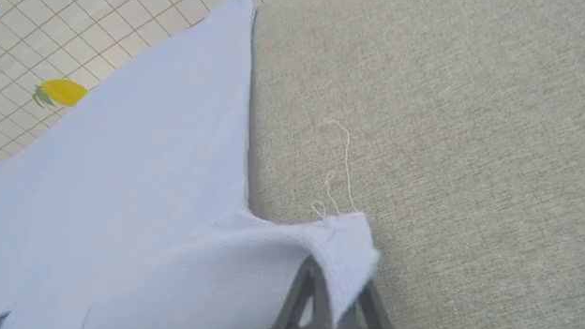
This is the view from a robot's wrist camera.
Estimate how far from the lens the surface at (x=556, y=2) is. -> That's 23.7 centimetres.
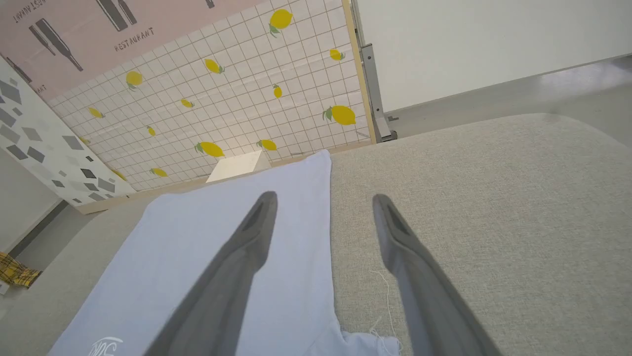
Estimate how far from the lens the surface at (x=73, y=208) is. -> That's 156.6 centimetres.
